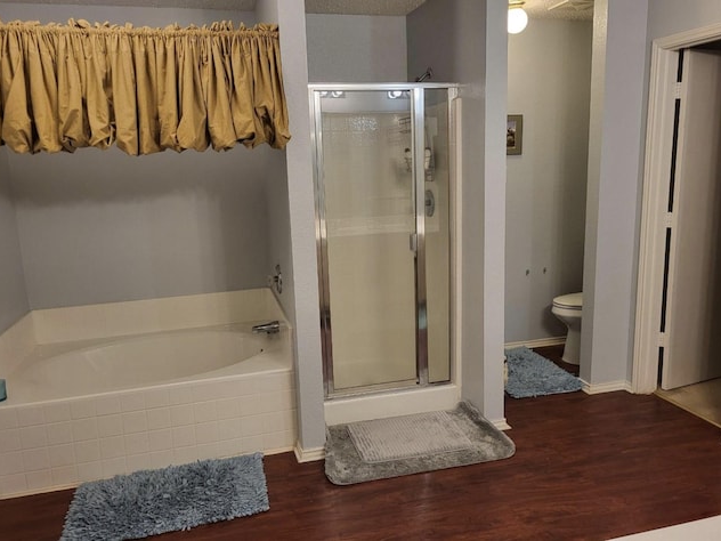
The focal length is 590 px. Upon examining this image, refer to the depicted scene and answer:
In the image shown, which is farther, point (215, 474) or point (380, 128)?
point (380, 128)

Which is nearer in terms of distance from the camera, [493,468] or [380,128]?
[493,468]

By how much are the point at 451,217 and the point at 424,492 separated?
1.44 metres

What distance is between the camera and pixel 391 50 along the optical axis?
380cm

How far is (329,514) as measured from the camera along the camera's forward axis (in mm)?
2455

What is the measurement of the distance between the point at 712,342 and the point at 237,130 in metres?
3.09

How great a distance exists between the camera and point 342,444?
2947 millimetres

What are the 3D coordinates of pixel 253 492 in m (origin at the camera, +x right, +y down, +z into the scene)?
(-0.47, 0.98, 2.58)

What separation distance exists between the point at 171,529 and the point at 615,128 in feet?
9.92

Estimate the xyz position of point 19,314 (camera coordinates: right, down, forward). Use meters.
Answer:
(-1.92, 0.25, 3.31)

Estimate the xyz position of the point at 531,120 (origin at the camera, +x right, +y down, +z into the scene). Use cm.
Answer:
(121, -106, 414)

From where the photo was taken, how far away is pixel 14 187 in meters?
3.38

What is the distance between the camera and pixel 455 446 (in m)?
2.89

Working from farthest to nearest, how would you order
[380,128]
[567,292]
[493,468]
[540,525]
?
[567,292] > [380,128] > [493,468] > [540,525]

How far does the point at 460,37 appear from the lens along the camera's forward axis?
3065mm

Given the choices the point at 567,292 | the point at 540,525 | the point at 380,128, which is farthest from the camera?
the point at 567,292

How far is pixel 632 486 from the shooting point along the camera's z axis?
2568 millimetres

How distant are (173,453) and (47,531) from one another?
0.60m

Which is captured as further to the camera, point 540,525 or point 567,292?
point 567,292

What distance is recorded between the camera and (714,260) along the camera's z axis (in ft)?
11.5

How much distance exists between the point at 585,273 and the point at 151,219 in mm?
2657

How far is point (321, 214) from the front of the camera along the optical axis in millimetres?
3112

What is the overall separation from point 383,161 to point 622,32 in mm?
1495
